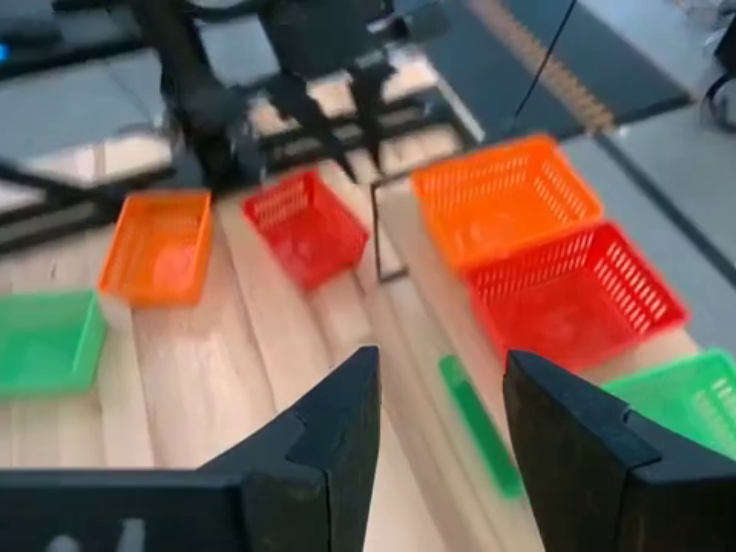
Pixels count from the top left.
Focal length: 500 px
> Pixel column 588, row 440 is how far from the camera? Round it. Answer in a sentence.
The estimated depth of pixel column 588, row 440 from the camera is 7 cm.
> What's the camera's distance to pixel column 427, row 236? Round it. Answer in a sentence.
Pixel column 427, row 236 sits 50 cm from the camera.
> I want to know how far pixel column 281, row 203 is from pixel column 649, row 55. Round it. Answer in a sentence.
The direct distance between pixel column 281, row 203 and pixel column 649, row 55 works out to 238 cm.
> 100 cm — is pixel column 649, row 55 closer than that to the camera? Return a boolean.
false
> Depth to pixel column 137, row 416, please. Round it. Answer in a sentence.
The range from the camera to pixel column 137, row 416 is 57 cm.
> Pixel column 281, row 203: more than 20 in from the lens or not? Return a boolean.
true
